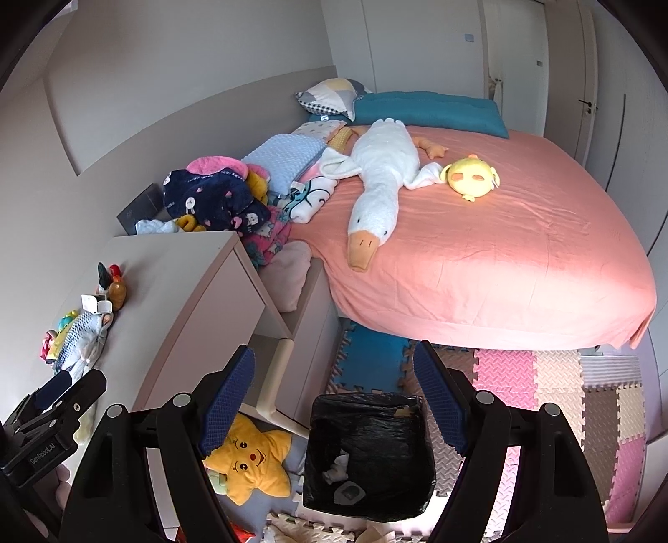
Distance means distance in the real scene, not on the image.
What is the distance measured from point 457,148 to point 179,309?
1373 mm

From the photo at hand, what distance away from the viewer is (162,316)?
281 millimetres

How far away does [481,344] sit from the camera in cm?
84.2

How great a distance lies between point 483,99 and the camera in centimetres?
129.7

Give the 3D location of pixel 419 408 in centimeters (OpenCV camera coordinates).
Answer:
(24.1, 35.9, 62.8)

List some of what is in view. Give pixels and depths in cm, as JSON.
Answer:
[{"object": "foam floor mats", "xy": [542, 376], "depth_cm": 73.2}, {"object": "dresser", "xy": [188, 292], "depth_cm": 30.2}, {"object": "black-lined trash bin", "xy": [368, 450], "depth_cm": 70.0}]

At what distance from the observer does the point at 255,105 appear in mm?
1032

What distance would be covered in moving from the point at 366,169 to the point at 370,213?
26.9cm

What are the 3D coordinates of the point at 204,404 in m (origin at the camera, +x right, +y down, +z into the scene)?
(-0.044, 0.041, 0.071)

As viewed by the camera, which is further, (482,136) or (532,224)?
(482,136)

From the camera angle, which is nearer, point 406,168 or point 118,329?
point 118,329

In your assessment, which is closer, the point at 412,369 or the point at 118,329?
the point at 118,329

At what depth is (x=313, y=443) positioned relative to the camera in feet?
2.058

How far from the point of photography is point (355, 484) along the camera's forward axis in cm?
61.9

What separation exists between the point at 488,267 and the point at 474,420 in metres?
0.698

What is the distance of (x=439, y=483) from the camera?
58.6 cm

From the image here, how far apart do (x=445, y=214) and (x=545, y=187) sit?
2.071ft

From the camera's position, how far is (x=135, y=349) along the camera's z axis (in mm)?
250
